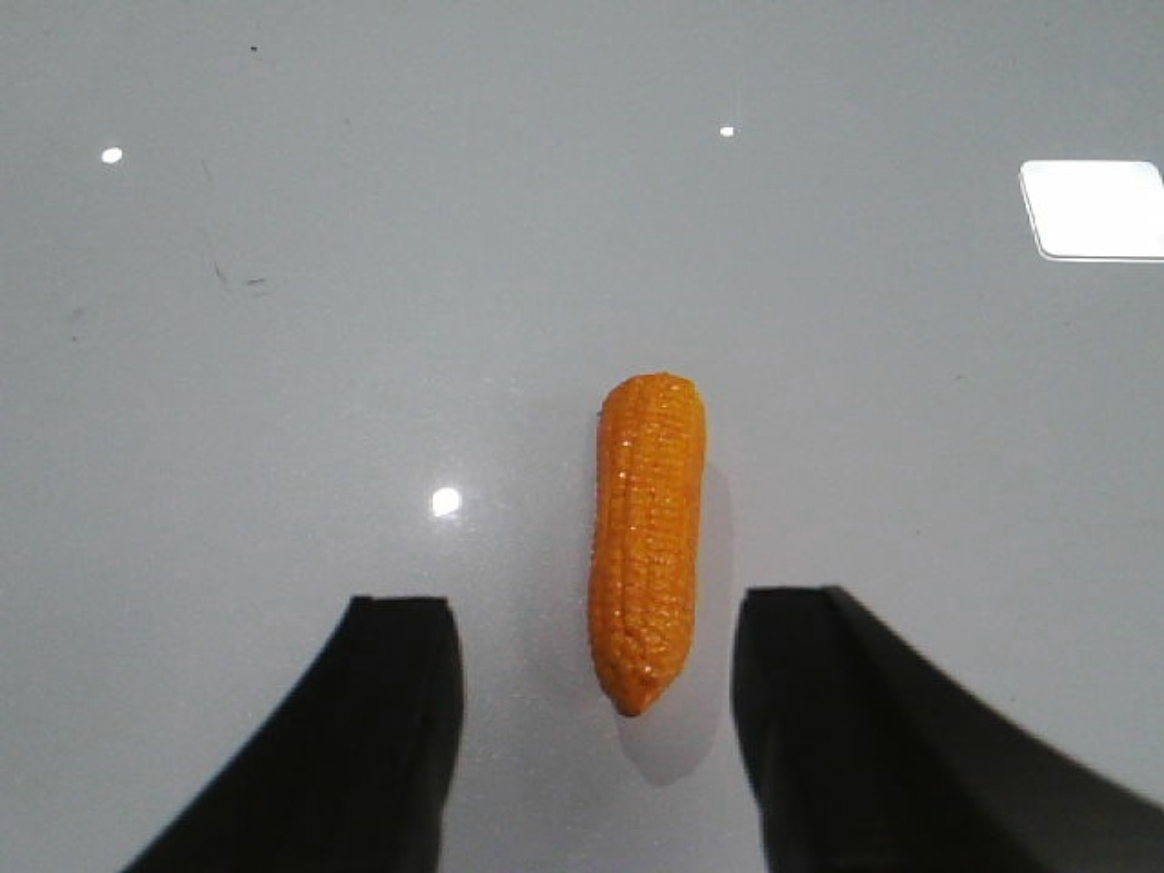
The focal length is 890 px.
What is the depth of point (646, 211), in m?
0.484
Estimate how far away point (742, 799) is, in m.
0.310
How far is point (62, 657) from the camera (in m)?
0.353
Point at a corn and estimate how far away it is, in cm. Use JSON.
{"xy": [652, 431], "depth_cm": 34.7}
